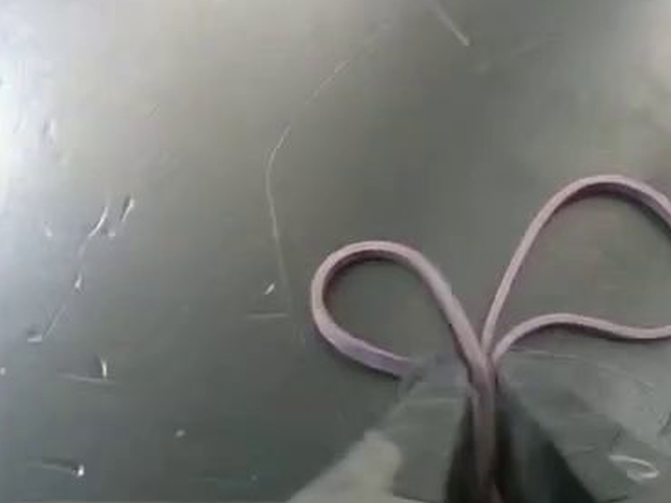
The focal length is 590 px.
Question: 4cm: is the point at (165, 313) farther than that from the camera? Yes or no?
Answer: yes

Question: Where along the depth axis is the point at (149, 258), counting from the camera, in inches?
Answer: 3.6in

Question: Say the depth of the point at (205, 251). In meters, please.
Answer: 0.090m

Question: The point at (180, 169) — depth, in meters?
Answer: 0.095m

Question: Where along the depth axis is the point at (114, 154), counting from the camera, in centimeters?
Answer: 9.8cm

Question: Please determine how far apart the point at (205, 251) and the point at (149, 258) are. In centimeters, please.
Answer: 0.8cm

